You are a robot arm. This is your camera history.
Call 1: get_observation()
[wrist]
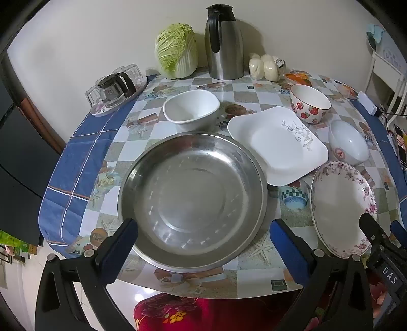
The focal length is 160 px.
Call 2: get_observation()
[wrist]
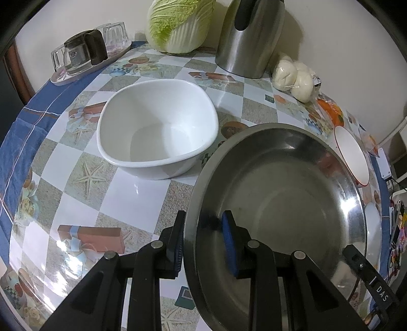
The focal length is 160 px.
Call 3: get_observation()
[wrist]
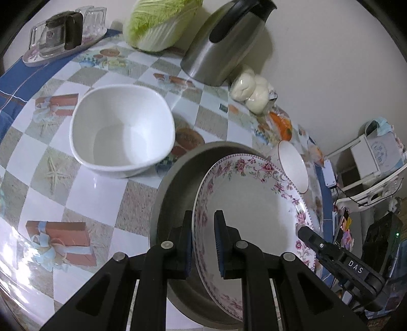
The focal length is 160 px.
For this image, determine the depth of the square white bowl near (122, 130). 7.4 in
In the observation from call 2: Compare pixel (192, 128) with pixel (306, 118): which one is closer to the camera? pixel (192, 128)
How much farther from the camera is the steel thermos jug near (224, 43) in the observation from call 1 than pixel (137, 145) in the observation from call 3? 5.9 in
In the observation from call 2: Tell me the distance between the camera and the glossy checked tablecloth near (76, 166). 6.1 in
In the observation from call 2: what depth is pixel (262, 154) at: 6.0 in
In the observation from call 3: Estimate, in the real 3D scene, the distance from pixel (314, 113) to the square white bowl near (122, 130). 25.7 in
